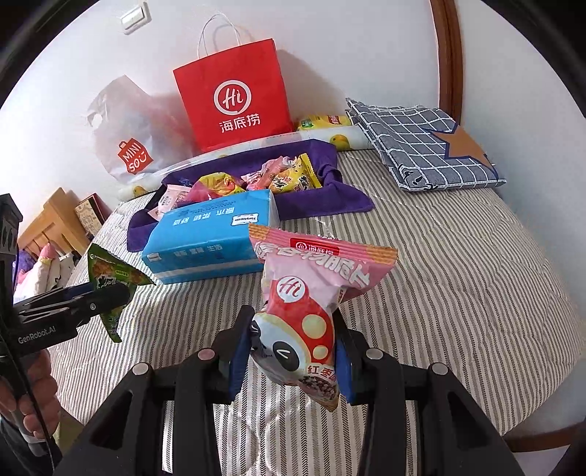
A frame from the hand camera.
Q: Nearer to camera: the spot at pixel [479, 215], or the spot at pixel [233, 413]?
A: spot at pixel [233, 413]
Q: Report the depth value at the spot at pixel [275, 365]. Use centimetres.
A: 9.2
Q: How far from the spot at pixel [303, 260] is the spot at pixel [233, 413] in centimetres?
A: 14.6
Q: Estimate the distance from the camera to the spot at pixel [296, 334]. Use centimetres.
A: 8.6
